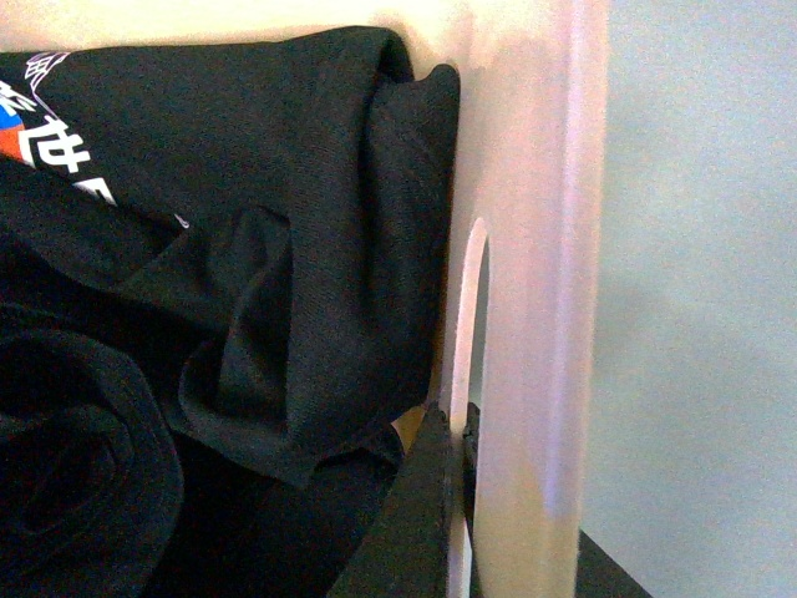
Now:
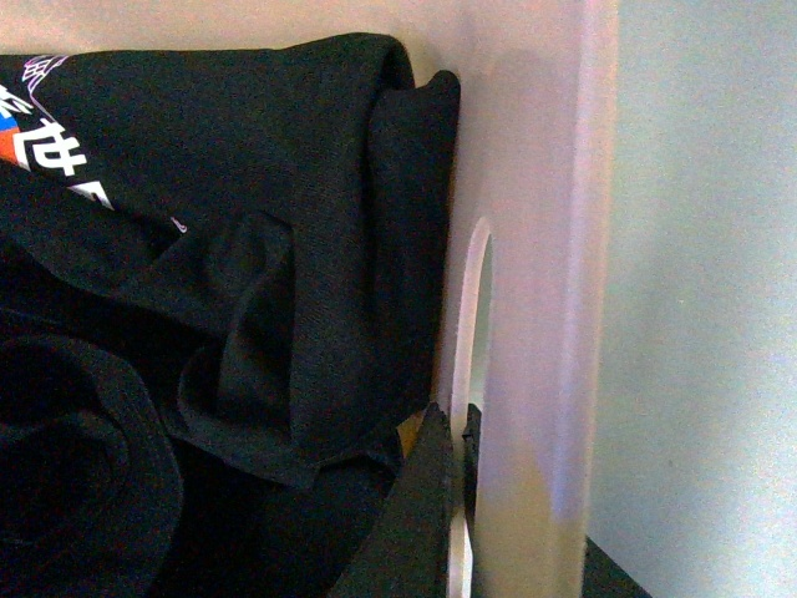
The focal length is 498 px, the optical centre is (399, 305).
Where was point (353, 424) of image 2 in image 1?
moved
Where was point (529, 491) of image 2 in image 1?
on the gripper
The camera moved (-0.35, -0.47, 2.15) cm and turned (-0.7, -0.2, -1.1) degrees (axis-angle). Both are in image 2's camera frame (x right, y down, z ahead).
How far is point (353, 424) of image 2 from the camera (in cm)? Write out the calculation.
Same point in image 1: it moved, so can't triangulate
Depth ≈ 12.1 cm
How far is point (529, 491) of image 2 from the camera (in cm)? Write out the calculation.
Same point in image 1: it moves with the camera, so can't triangulate
Depth ≈ 6.5 cm
